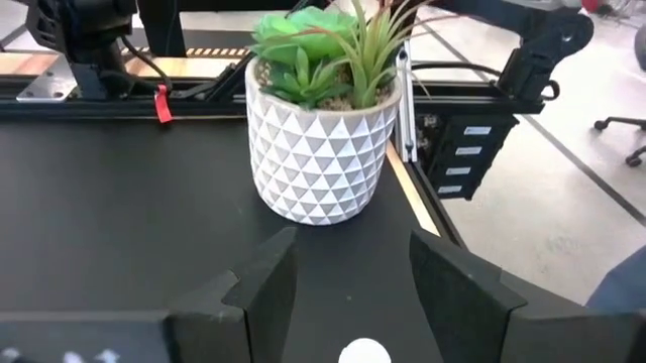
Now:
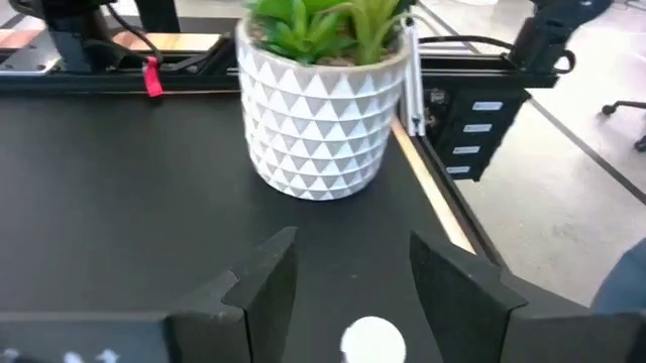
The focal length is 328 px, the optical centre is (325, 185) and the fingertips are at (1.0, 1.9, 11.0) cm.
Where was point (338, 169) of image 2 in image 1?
[335, 198]
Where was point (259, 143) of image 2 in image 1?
[264, 173]
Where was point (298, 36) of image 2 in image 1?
[301, 83]
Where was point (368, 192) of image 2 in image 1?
[364, 216]
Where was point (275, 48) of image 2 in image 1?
[280, 94]
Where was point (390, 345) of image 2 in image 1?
out of view
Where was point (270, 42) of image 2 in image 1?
[275, 88]
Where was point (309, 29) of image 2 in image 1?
[311, 78]
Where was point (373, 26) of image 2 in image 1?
[368, 76]
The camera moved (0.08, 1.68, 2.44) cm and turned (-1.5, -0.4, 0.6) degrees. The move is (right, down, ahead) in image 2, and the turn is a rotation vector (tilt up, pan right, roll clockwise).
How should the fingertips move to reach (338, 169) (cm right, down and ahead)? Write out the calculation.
Match in image 1: (335, 198)
Lens distortion: small
With the camera's turn undone = (335, 198) rotated by (1.5, 0.4, -0.6) degrees = (337, 189)
Disparity in y = 189 − 169 = 20 px
Pixels from centre = 189 − 185 = 4 px
Depth = (focal length × move down − pixels from centre × move ahead) ÷ disparity = (328 × 1.68 − 4 × 2.44) ÷ 20 = (551.04 − 9.76) ÷ 20 = 541.28 ÷ 20 = 27.1 cm
Right of the camera = (x − centre x) × depth ÷ focal length = (338 − 325) × 27.1 ÷ 328 = 1.1 cm
Down from the camera = (y − centre y) × depth ÷ focal length = (169 − 185) × 27.1 ÷ 328 = -1.3 cm
From the fingertips = (right, down, depth) − fingertips = (1.1, -1.3, 27.1) − (1.0, 1.9, 11.0) = (0.1, -3.2, 16.1) cm
Between the fingers? no
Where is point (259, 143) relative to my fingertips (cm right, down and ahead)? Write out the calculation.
Match in image 1: (264, 173)
Lens distortion: small
With the camera's turn undone = (264, 173) rotated by (1.5, 0.4, -0.6) degrees = (266, 165)
Disparity in y = 165 − 143 = 22 px
Pixels from centre = 165 − 185 = -20 px
Depth = (focal length × move down − pixels from centre × move ahead) ÷ disparity = (328 × 1.68 − (-20) × 2.44) ÷ 22 = (551.04 − (-48.8)) ÷ 22 = 599.84 ÷ 22 = 27.3 cm
Right of the camera = (x − centre x) × depth ÷ focal length = (259 − 325) × 27.3 ÷ 328 = -5.5 cm
Down from the camera = (y − centre y) × depth ÷ focal length = (143 − 185) × 27.3 ÷ 328 = -3.5 cm
From the fingertips = (right, down, depth) − fingertips = (-5.5, -3.5, 27.3) − (1.0, 1.9, 11.0) = (-6.5, -5.4, 16.3) cm
Between the fingers? no
